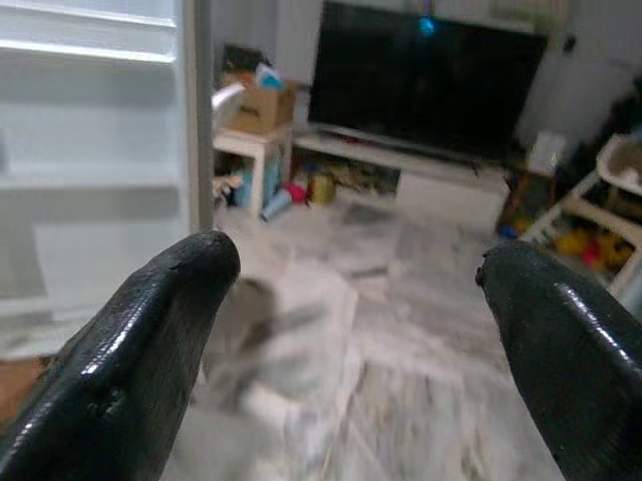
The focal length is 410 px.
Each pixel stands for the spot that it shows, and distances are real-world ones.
Going straight from point (455, 395) to point (533, 296) covers 1.238 meters.
Measured from the camera, point (455, 395) sits behind point (247, 413) by 0.157 meters.
Along the camera's viewing axis, point (402, 390) is 1.163 meters out.
As the crow flies, point (79, 301) to point (594, 371) is 0.943 meters.
Seen from the camera, point (79, 301) lies at a depth of 0.830 meters.
